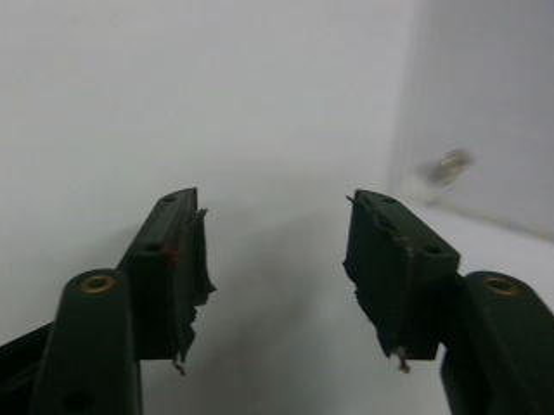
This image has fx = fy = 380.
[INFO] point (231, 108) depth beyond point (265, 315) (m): 0.037
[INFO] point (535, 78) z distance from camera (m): 0.218
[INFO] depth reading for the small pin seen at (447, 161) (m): 0.183
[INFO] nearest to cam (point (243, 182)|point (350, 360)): point (350, 360)
